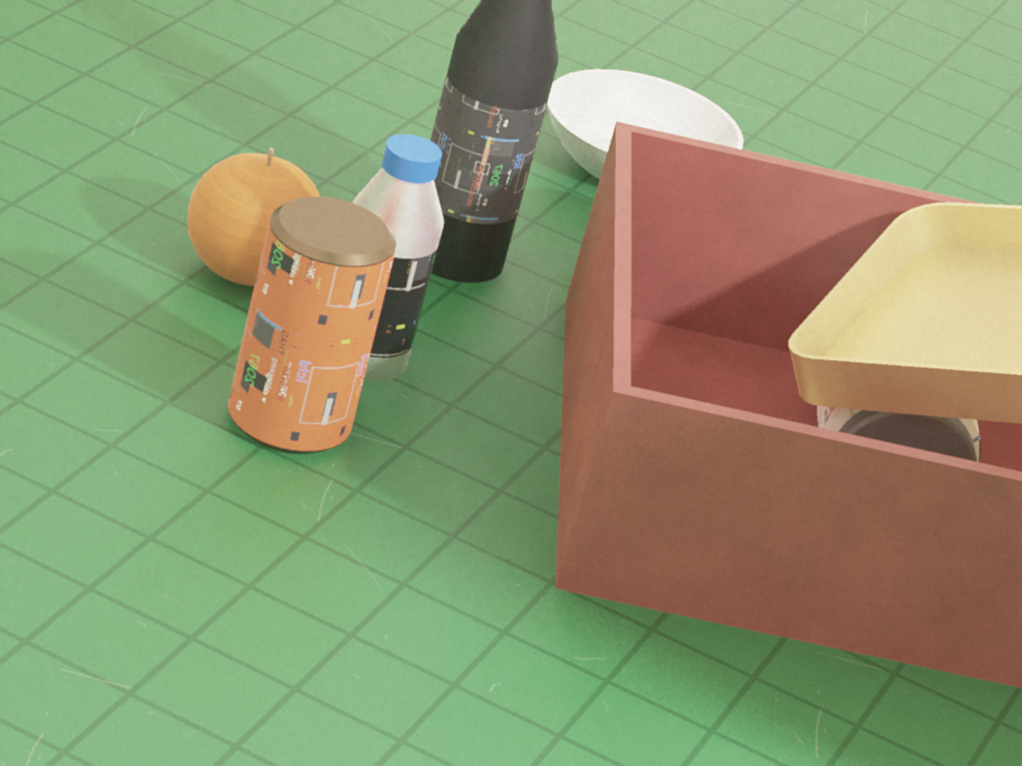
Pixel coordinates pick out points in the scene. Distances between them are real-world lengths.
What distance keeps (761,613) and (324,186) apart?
17.83 inches

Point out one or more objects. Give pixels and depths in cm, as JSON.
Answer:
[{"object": "can", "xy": [310, 324], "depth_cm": 169.2}]

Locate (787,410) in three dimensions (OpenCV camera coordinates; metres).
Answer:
(0.157, 0.016, 1.890)

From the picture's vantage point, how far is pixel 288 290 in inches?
66.42

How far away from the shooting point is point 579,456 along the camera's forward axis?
1709 mm

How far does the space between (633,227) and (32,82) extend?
1.276 feet

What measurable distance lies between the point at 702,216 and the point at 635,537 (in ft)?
0.968

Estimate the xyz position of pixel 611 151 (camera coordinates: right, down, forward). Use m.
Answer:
(0.056, -0.131, 1.875)

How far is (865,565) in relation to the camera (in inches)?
65.91

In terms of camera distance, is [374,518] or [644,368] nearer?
[374,518]

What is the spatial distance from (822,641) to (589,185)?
47.1 centimetres

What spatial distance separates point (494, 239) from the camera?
1.926m

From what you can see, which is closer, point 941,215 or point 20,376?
point 20,376

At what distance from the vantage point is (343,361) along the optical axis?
1710 millimetres

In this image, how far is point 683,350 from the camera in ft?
6.301

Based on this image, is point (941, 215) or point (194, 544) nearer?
point (194, 544)

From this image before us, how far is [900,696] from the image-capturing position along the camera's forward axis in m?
1.677

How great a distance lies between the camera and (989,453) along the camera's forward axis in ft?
6.240
